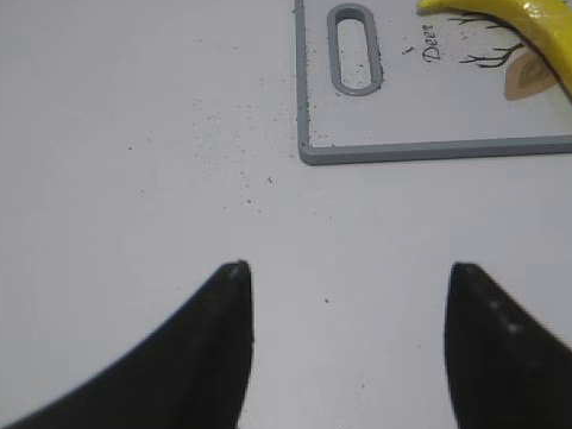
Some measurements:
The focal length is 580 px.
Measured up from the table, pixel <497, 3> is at 2.5 cm.
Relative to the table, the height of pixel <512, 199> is 0.0 cm.
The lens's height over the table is 32.8 cm.
